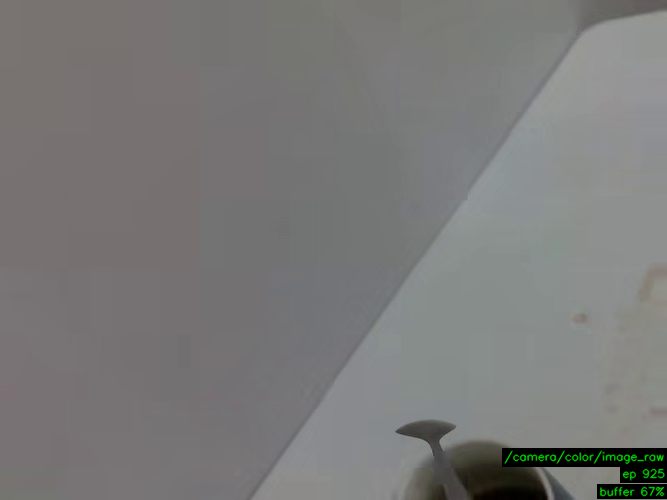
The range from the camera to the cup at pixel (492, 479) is 13.2 inches.
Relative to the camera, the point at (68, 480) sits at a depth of 15.2 inches.
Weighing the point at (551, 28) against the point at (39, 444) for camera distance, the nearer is the point at (39, 444).
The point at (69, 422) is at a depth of 15.0 inches.
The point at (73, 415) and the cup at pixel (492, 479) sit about 9.6 inches from each other.
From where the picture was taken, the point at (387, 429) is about 18.3 inches away.
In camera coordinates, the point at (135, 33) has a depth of 14.6 inches.
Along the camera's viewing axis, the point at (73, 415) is 15.0 inches out.
